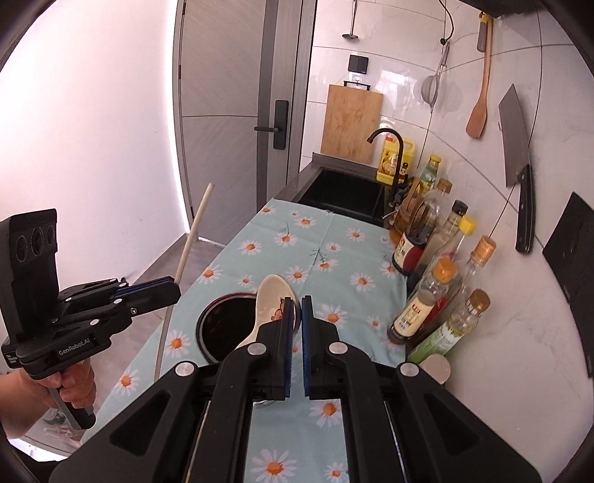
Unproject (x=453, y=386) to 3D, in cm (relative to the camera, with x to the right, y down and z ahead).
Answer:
(25.3, 23.0, 25.0)

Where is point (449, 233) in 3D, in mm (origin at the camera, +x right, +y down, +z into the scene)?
(306, -17, 388)

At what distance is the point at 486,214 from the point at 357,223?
1.417ft

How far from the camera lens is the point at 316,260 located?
57.0 cm

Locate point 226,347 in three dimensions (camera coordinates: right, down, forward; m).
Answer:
(-0.093, 0.139, 0.272)

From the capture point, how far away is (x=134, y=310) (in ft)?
0.42

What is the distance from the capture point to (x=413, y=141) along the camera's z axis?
3.022ft

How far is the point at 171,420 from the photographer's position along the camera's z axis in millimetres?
41

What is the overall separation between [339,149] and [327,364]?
3.704 ft

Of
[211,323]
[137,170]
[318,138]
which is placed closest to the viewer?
[211,323]

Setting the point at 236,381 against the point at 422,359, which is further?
the point at 422,359

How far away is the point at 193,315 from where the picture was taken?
411 mm

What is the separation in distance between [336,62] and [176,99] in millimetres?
1063

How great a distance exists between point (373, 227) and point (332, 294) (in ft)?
1.07

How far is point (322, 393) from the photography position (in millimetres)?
65

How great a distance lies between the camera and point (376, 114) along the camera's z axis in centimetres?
90.6

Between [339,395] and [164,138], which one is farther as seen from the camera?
[164,138]

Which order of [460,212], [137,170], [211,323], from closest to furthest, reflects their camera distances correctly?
[211,323] < [460,212] < [137,170]

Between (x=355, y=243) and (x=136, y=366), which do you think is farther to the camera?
(x=355, y=243)

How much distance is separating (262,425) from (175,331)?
237 millimetres

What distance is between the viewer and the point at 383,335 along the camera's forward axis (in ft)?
1.35

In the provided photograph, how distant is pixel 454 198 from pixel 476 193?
0.12 meters

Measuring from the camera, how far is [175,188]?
160.2 cm
